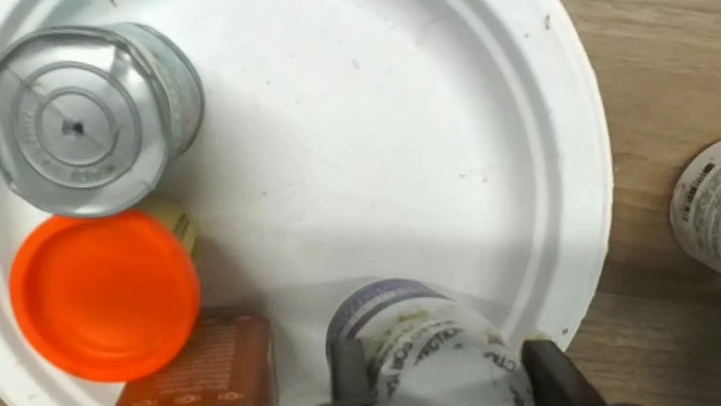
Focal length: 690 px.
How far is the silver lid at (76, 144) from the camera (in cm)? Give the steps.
Physical span ≈ 4.3 cm
Edge pixels: (76, 27), (76, 215)
Span in the image = 215 - 27 = 188 px
Depth = focal length * physical span / span in the image = 690 * 4.3 / 188 = 15.8 cm
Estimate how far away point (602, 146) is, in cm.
20.8
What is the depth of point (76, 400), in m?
0.244
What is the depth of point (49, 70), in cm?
15.7
